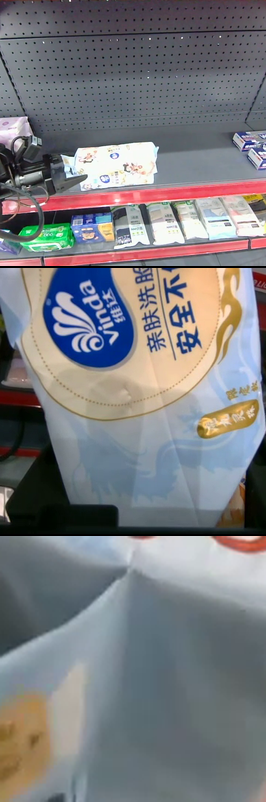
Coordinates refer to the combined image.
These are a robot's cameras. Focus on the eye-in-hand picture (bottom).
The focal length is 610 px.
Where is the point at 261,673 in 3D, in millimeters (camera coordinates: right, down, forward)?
(21, 1, 102)

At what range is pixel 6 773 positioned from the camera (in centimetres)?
9.6

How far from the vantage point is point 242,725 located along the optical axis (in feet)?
0.365

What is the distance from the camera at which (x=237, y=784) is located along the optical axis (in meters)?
0.125

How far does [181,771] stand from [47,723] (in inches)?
1.45

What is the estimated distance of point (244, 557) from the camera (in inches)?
3.96

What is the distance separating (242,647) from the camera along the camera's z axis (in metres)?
0.099

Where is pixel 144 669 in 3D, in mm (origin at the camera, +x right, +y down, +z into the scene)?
(2, 0, 106)

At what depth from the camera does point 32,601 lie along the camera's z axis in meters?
0.104

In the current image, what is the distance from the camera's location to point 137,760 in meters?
0.123

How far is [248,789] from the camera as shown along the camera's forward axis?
0.127m

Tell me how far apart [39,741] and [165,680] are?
0.081ft

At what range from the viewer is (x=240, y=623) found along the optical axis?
97 mm

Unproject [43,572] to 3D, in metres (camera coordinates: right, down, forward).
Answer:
(-0.015, -0.016, 0.100)

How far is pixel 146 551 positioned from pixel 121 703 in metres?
0.030
